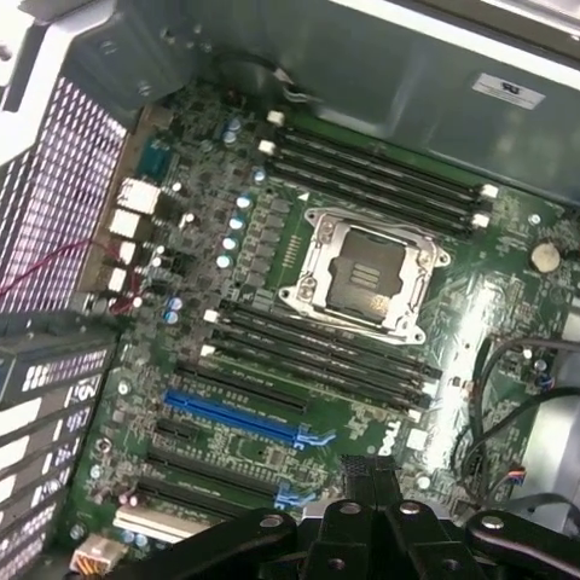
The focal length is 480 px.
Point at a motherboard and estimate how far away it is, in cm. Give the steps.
Position in the image: (311, 293)
Opposite edges: (97, 304), (465, 406)
Apparent size = sqrt((465 - 97)^2 + (406 - 304)^2) = 382 px
Actual size: about 25.4 cm
Distance from the camera = focal length * actual size / apparent size = 480 * 25.4 / 382 = 31.9 cm
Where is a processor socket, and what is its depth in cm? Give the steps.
Position in the image: (366, 272)
Opposite edges: (306, 256), (424, 294)
Apparent size = sqrt((424 - 306)^2 + (294 - 256)^2) = 124 px
Actual size: about 8.4 cm
Distance from the camera = focal length * actual size / apparent size = 480 * 8.4 / 124 = 32.5 cm
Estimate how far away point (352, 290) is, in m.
0.323
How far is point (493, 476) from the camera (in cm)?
32.7
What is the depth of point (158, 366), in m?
0.319
